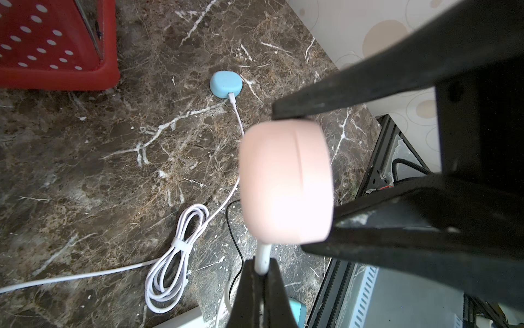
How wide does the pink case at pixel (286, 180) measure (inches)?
1.1 inches.
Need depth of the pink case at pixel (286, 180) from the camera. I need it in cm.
5.2 centimeters.
